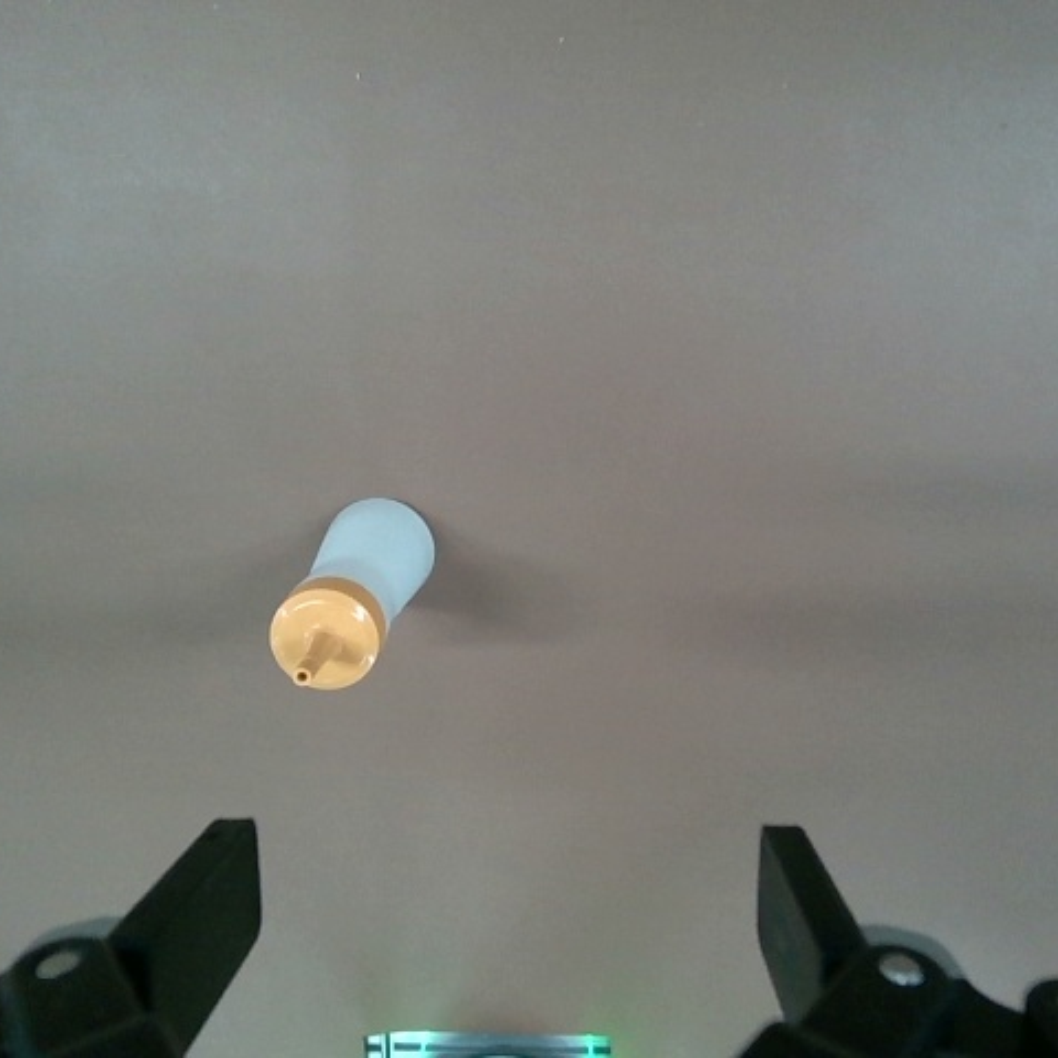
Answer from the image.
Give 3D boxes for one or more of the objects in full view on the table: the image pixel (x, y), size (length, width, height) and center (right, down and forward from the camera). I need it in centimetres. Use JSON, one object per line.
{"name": "white bottle orange cap", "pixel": [375, 556], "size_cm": [5.8, 5.8, 18.1], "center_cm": [-9.2, 2.9, 48.2]}

